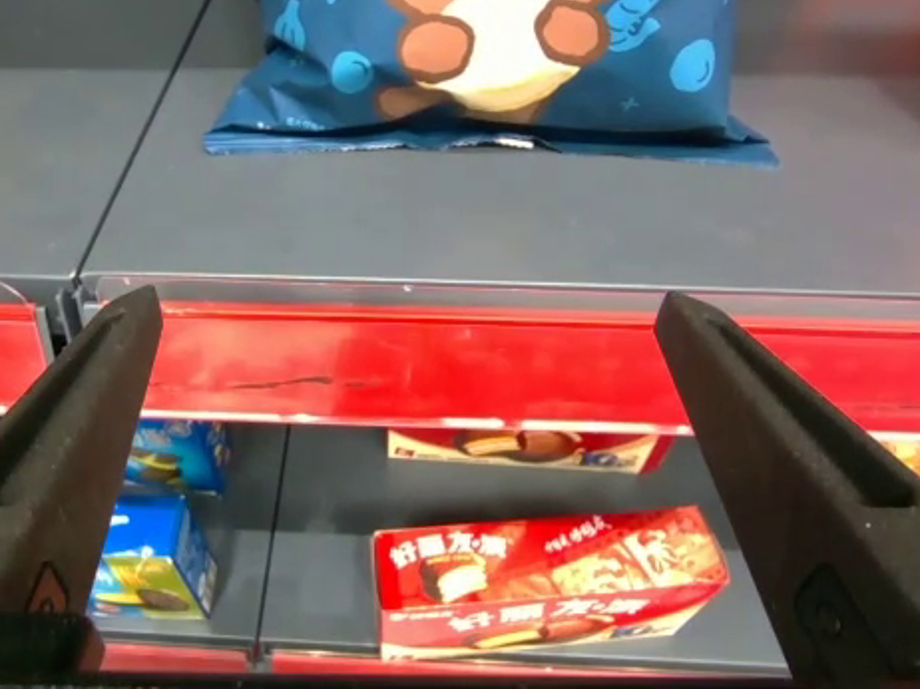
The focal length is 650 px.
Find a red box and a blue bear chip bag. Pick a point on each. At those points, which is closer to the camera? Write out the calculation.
Red box: pixel (594, 578), depth ≈ 45.3 cm
Blue bear chip bag: pixel (425, 60), depth ≈ 22.1 cm
Depths: 22.1 < 45.3
Closer to the camera: blue bear chip bag
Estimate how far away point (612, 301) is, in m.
0.20
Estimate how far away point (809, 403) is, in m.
0.09
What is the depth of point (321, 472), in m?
0.61
